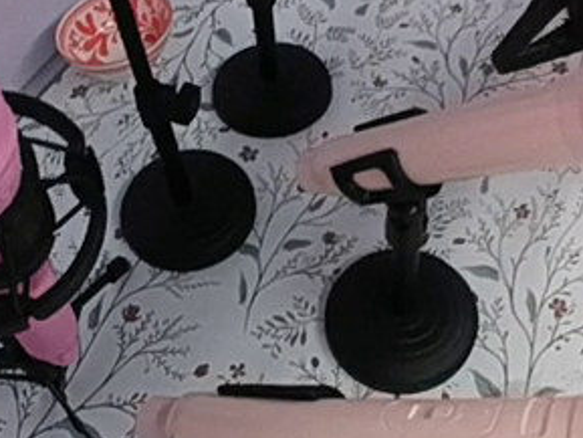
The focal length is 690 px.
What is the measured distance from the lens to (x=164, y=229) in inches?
21.21

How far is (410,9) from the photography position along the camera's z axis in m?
0.68

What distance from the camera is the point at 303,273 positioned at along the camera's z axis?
1.730ft

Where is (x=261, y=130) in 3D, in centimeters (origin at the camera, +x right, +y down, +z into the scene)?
(-2.6, -7.8, 59.8)

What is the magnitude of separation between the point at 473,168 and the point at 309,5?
1.526ft

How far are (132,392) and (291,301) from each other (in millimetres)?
137

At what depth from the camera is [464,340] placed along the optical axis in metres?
0.48

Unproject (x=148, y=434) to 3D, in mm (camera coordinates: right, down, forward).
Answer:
(-57, 86, 262)

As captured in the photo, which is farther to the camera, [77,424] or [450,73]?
[450,73]

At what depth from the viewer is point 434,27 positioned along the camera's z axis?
0.67m

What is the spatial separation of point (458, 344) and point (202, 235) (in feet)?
0.69

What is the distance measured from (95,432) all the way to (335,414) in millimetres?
307

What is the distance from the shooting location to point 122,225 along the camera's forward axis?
1.793 ft

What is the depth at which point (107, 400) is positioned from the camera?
481mm

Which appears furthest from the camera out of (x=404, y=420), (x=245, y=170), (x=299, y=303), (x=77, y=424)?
(x=245, y=170)

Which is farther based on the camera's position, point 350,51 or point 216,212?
point 350,51

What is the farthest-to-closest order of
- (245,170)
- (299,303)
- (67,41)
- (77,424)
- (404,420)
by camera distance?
(67,41)
(245,170)
(299,303)
(77,424)
(404,420)

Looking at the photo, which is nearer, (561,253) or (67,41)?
(561,253)

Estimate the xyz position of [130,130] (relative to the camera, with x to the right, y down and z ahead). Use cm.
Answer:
(-14.8, -8.2, 61.7)

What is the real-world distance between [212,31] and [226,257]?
0.27 meters

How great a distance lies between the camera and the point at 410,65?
0.64 metres

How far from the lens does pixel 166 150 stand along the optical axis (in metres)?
0.49

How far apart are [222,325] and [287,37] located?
310 millimetres
